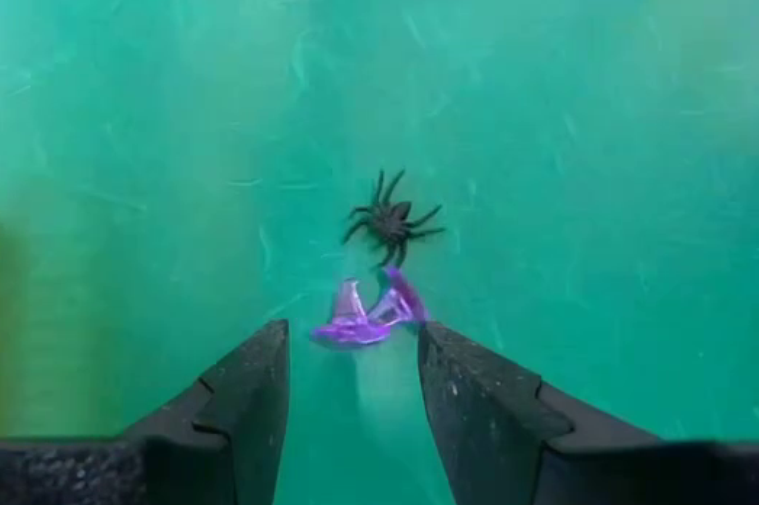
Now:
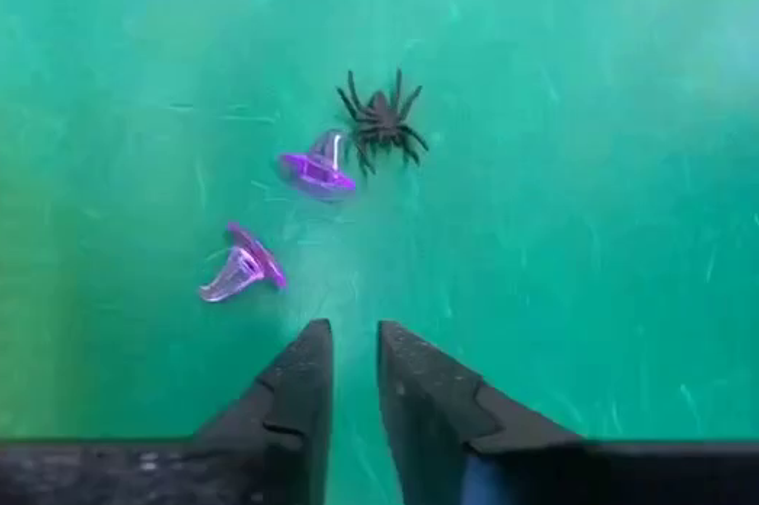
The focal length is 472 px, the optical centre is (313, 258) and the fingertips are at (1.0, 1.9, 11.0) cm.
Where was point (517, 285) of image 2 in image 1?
[569, 322]
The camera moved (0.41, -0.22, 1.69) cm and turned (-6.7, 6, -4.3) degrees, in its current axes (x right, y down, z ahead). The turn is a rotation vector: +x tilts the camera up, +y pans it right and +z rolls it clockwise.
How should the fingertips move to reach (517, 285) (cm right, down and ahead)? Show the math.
Match in image 1: (569, 322)
Lens distortion: small, but the point shifts too little to triangulate reliably
Depth by eye ≈ 15.4 cm
Right of the camera = (x - centre x) × depth / focal length = (517 - 313) × 15.4 / 472 = 6.7 cm
Down from the camera = (y - centre y) × depth / focal length = (285 - 258) × 15.4 / 472 = 0.9 cm
From the fingertips = (right, down, depth) - fingertips = (6.7, 0.9, 15.4) - (1.0, 1.9, 11.0) = (5.7, -1.0, 4.4) cm
Between the fingers? no
